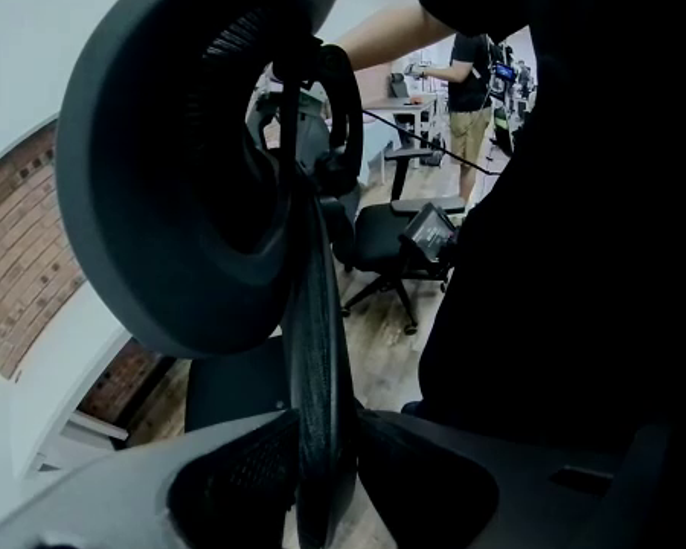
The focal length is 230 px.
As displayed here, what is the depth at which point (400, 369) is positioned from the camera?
1.069 meters

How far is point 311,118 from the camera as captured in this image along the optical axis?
1.040ft

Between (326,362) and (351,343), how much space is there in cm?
116.1

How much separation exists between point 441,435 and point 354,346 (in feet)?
3.866

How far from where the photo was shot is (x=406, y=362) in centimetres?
109.3

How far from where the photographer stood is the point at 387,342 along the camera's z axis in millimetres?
1181

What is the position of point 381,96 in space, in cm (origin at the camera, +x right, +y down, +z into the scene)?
(61.8, -273.2, 310.9)

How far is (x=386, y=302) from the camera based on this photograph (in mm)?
1365

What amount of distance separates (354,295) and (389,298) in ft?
0.725

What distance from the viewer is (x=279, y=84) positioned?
274 mm

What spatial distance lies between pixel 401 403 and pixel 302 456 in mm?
1052

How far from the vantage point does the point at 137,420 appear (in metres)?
0.940

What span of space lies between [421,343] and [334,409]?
118.8cm

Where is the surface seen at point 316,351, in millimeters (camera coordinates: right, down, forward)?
(-11, 33, 96)

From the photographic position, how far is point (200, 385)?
26.50 inches

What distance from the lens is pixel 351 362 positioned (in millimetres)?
1129

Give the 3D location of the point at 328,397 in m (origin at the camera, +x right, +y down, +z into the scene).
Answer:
(-0.006, 0.051, 0.087)

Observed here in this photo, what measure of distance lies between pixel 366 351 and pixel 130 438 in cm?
155.6
